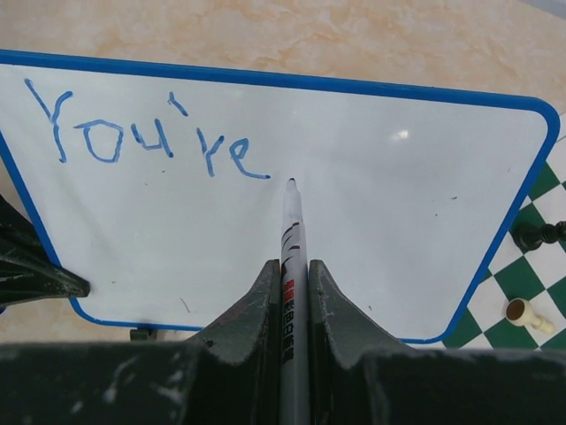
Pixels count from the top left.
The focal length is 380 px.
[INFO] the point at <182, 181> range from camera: 0.221 metres
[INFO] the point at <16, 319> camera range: 0.339 metres
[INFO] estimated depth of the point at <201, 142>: 0.204 metres
